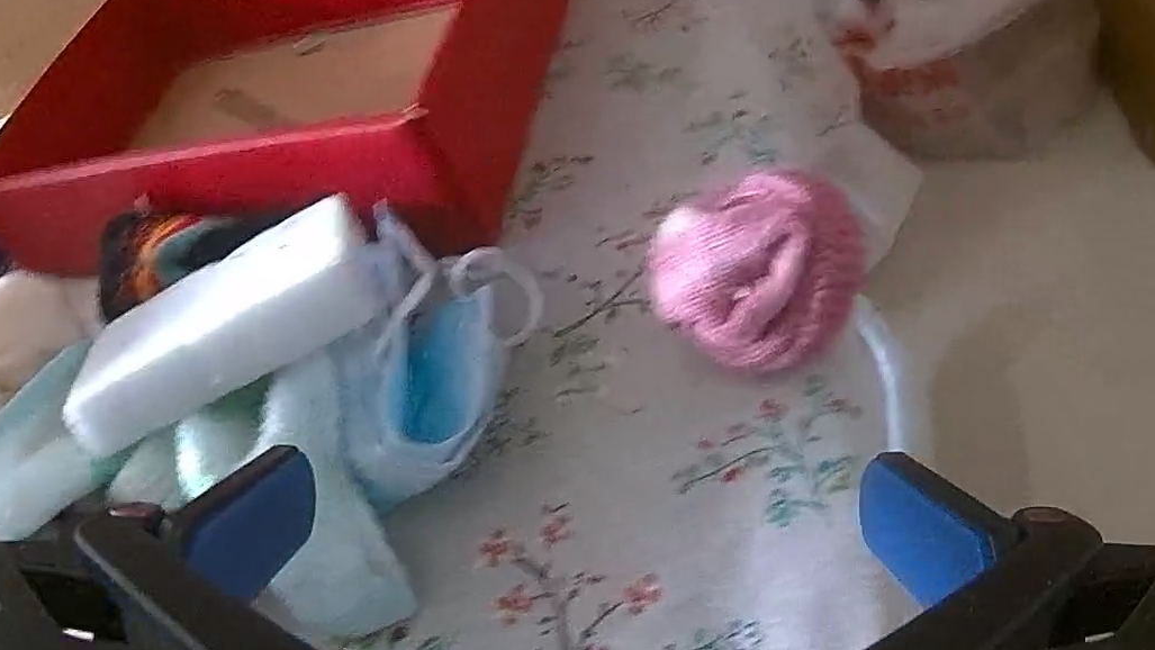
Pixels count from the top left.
- Please compare the empty red box @ (313, 68) and the flowered mat @ (639, 562) and say which is nearer to the camera.
- The flowered mat.
- If I'm looking through this camera, how far away is the pink yarn ball @ (757, 270)?
- 21.1 centimeters.
- Measure the width of the pink yarn ball @ (757, 270) from the image.
- 5.8 centimeters.
